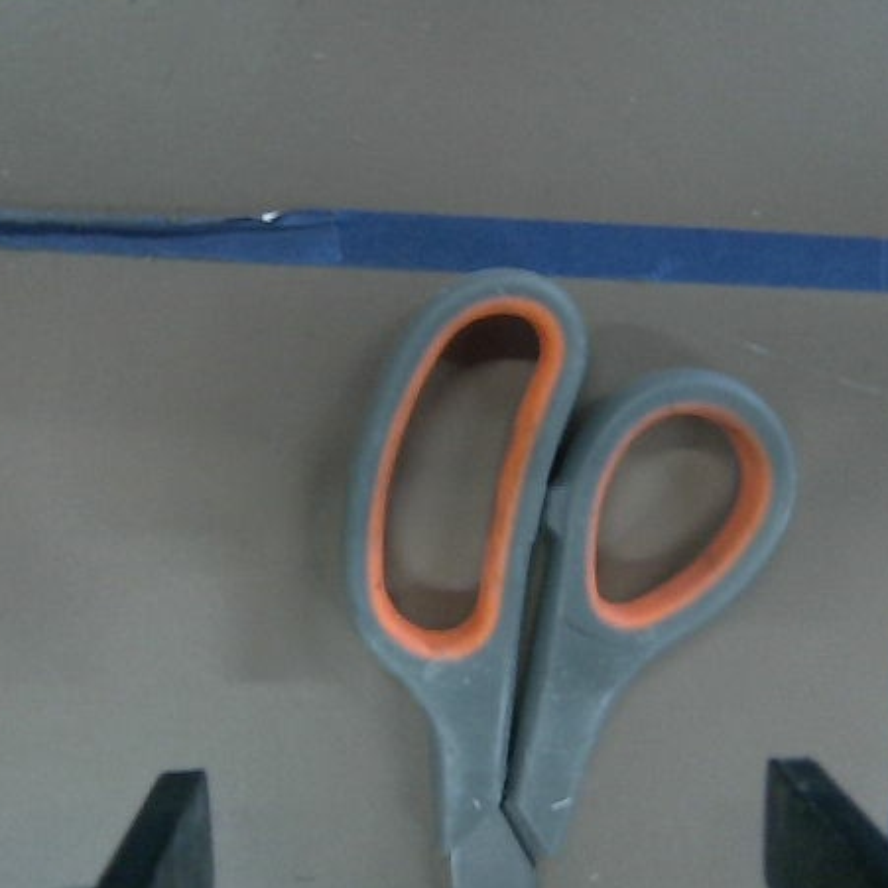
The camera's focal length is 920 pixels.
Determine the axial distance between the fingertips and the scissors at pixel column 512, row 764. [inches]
0.3 in

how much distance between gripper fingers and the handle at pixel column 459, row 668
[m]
0.020 m

